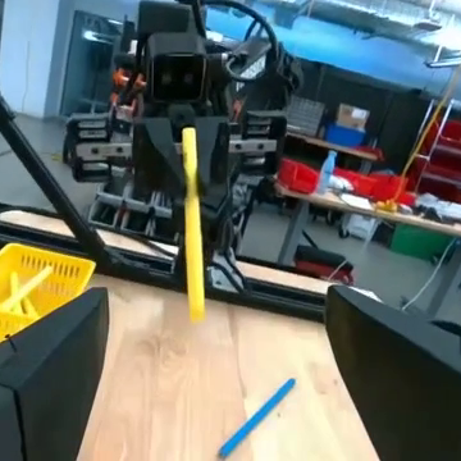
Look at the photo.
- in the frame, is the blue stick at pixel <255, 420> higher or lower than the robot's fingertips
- Lower.
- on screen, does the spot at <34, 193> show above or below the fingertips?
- Above.
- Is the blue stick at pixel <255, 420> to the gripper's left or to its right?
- Right.
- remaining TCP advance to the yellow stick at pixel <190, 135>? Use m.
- 0.226 m.
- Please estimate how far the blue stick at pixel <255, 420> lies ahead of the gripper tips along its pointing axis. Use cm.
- 21.8 cm.
